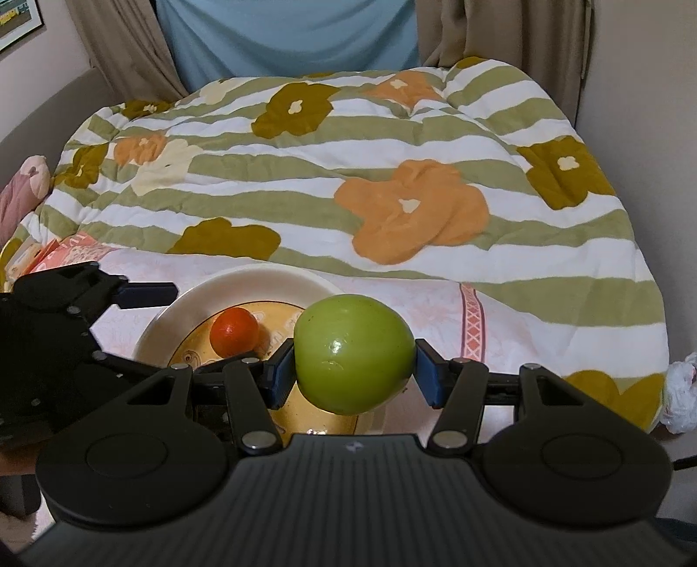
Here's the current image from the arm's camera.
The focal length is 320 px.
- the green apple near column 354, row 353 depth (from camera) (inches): 4
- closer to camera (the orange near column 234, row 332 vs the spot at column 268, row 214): orange near column 234, row 332
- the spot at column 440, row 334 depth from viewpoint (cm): 23
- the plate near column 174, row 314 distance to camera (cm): 24
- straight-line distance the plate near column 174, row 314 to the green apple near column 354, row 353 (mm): 193
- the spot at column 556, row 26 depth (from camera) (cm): 70
